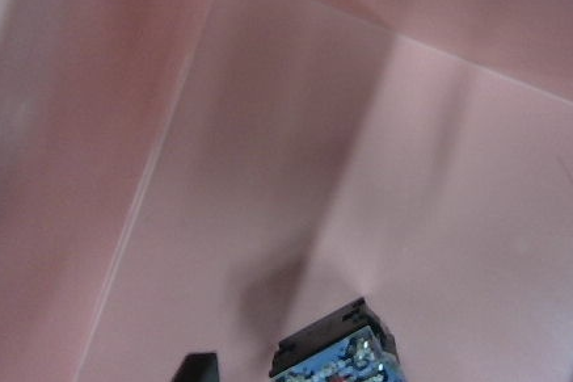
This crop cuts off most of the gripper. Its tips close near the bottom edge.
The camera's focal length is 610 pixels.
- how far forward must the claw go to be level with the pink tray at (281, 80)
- Approx. 4.4 cm.
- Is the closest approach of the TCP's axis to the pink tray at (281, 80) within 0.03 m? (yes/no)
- No.
